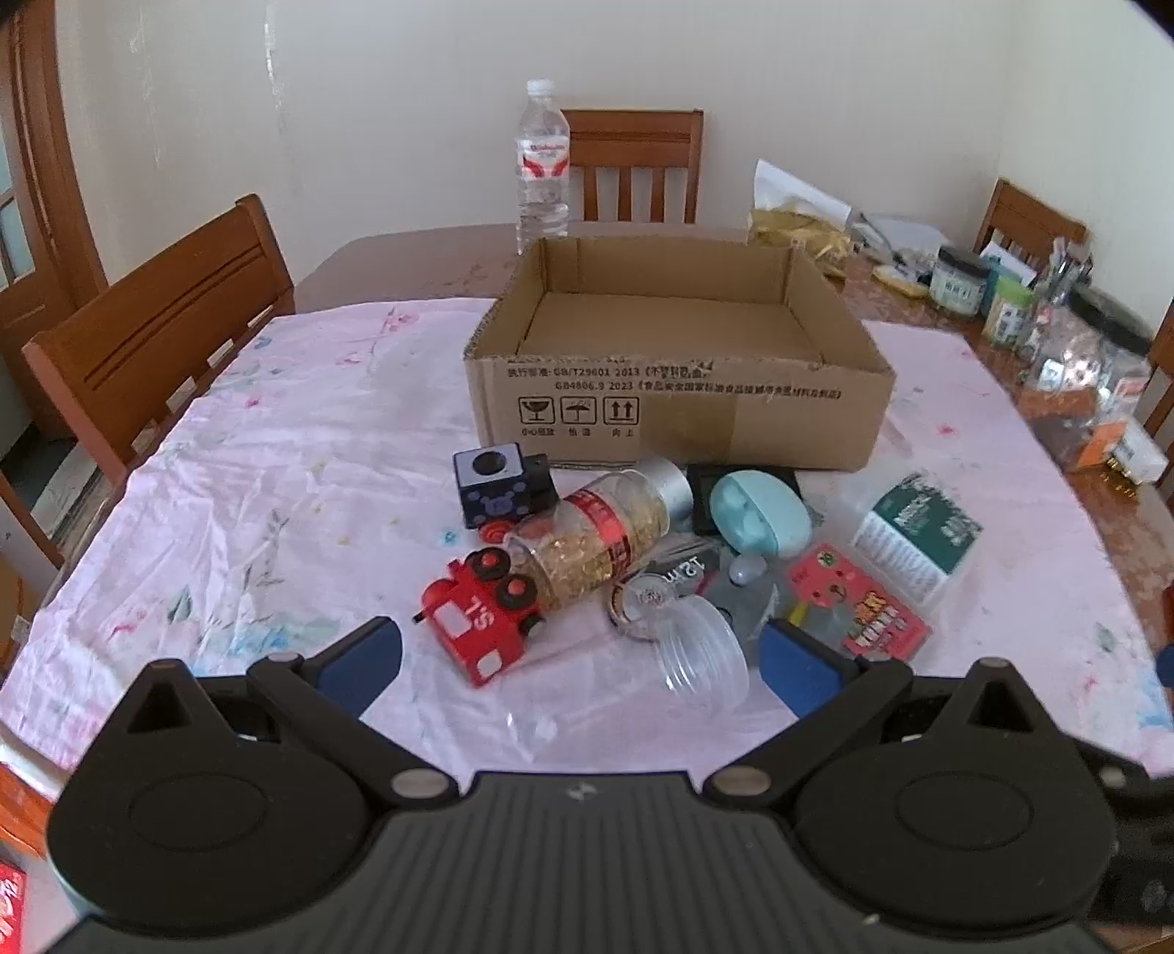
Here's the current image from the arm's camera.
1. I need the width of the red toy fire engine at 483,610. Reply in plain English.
The breadth of the red toy fire engine at 483,610 is about 47 millimeters.
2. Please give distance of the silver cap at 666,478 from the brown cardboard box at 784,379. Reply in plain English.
Measured in 3D, the distance from the silver cap at 666,478 to the brown cardboard box at 784,379 is 89 millimeters.
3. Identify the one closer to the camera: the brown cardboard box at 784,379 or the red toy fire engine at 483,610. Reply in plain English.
In the depth comparison of the brown cardboard box at 784,379 and the red toy fire engine at 483,610, the closer one is the red toy fire engine.
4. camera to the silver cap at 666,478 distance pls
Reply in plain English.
The silver cap at 666,478 sits 271 millimeters from the camera.
